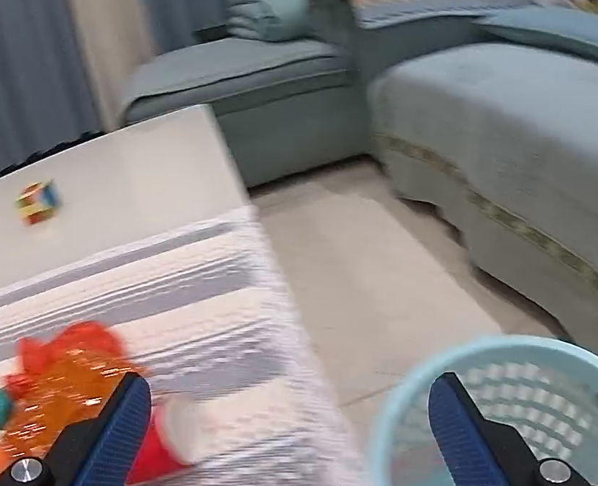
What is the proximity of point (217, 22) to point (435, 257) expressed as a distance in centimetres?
169.0

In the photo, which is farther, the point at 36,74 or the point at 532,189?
the point at 36,74

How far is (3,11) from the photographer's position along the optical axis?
164.3cm

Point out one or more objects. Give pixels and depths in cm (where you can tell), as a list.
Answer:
- orange crinkled wrapper [65,389]: 27.8 cm
- red cup [170,438]: 25.3 cm
- light blue mesh waste basket [569,378]

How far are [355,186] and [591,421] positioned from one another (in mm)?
1122

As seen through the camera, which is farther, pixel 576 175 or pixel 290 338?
pixel 576 175

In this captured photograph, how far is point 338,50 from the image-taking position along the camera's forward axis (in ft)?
4.255

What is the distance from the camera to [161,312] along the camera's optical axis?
16.68 inches

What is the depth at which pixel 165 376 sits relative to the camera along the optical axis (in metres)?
0.351

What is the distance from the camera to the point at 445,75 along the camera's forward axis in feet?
2.987

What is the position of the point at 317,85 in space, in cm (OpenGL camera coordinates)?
(5.8, 48.5, -130.7)

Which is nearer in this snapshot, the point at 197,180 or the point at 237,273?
the point at 237,273

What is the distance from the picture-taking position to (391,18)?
1.061 metres

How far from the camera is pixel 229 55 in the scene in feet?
4.783

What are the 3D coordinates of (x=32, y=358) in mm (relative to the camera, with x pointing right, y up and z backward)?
(-220, -92, -308)

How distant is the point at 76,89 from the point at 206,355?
213.5 cm

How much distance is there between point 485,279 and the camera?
3.111 feet

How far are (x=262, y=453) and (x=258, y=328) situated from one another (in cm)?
12.6
